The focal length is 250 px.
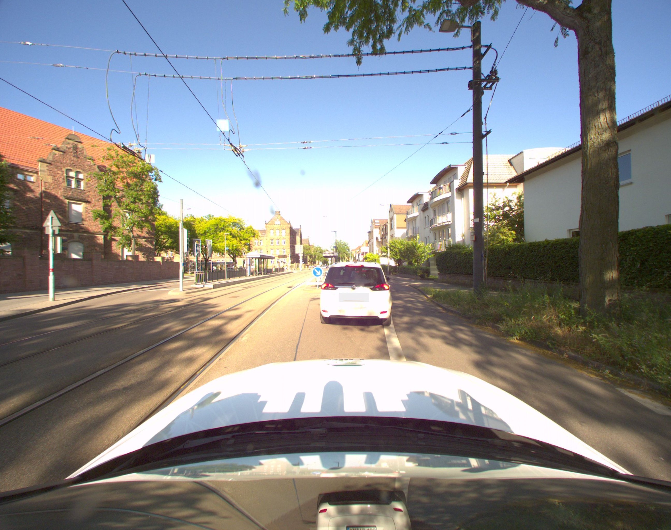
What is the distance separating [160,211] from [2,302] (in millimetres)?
25560

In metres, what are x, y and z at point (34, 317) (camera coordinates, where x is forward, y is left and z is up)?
(8.35, 10.16, -1.77)

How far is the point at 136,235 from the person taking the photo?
36.5 m

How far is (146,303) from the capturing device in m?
10.9

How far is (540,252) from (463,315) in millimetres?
5099

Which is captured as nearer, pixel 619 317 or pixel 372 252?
pixel 619 317

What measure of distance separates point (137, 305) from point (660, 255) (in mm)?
16866

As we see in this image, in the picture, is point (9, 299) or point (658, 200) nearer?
point (658, 200)

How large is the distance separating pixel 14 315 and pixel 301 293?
10.1m

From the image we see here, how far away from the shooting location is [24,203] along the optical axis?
27550 millimetres

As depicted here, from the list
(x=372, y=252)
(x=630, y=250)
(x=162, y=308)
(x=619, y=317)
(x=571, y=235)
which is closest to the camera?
(x=619, y=317)

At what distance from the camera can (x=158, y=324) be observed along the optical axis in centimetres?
677

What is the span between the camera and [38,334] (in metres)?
6.19

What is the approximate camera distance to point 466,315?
7.15 meters

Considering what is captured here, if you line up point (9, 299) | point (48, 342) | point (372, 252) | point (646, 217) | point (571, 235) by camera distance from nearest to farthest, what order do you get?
point (48, 342) < point (646, 217) < point (9, 299) < point (571, 235) < point (372, 252)

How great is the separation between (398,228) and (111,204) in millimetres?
45260

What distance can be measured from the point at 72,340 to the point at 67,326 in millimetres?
2126

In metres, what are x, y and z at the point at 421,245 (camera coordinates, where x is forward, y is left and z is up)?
(29.06, -9.41, 2.05)

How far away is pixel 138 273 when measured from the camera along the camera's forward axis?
25.6m

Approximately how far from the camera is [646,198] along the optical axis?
1042 centimetres

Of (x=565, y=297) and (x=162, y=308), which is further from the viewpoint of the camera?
(x=162, y=308)

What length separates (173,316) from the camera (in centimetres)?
788

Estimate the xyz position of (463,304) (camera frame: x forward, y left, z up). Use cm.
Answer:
(812, -398, -131)
